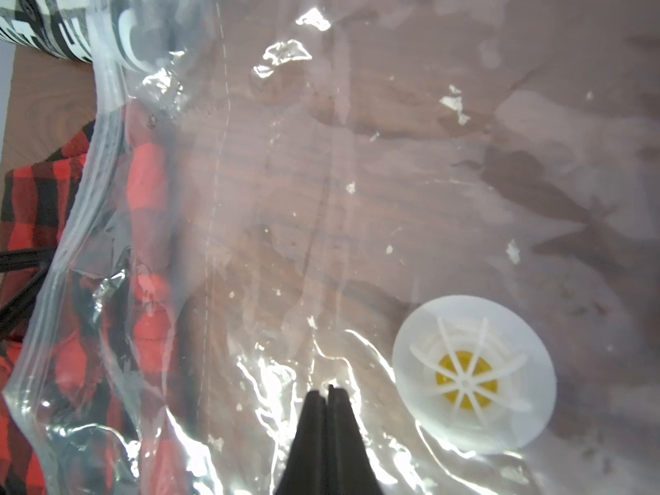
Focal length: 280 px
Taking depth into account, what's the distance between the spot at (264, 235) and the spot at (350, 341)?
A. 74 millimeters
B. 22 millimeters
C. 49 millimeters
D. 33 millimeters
A.
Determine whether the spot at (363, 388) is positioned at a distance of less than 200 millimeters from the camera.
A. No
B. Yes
B.
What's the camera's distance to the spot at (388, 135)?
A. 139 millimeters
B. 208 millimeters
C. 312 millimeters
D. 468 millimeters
A.
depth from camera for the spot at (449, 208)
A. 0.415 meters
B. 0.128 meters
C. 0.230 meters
B.
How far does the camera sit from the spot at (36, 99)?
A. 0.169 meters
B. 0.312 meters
B.
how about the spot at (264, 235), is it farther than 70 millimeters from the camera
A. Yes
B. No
A.
